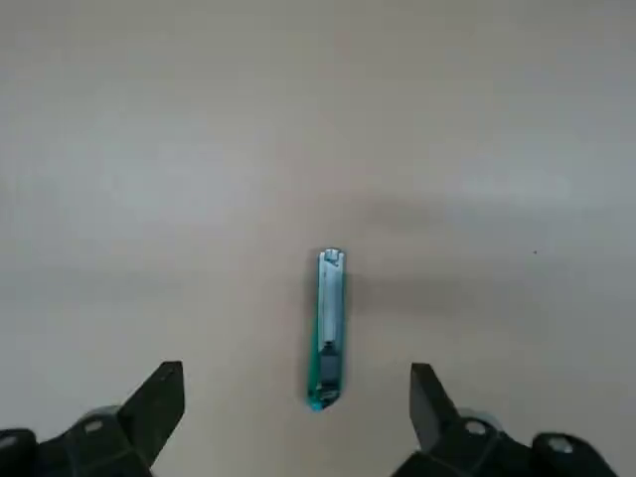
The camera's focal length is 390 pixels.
What is the projected distance from the fingertips to the knife along the approach direction, in inches? Answer: 8.8 inches
is the gripper right of the knife
Return a boolean. Answer: False
